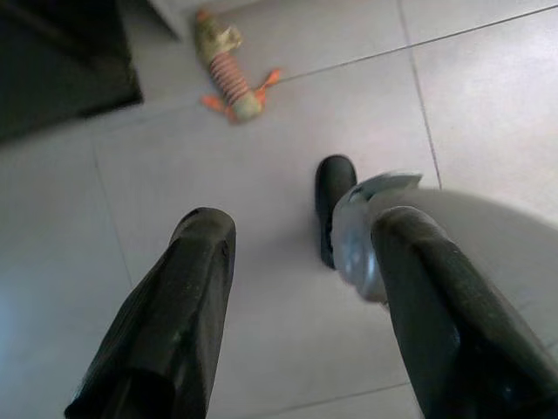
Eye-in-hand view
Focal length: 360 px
By my estimate, the point at x=417, y=149 is 59.8 centimetres from the camera.
Measured from the camera, the point at x=538, y=37 is 57.8 centimetres away.
From the lens, the point at x=216, y=191 is about 61.9 centimetres away.
From where the picture was taken, the point at x=367, y=376 is about 63.3 centimetres away.
The distance between the lens and the point at x=364, y=65 is 58.9 centimetres.
The point at x=131, y=69 lies at roughly 58.0 centimetres from the camera.
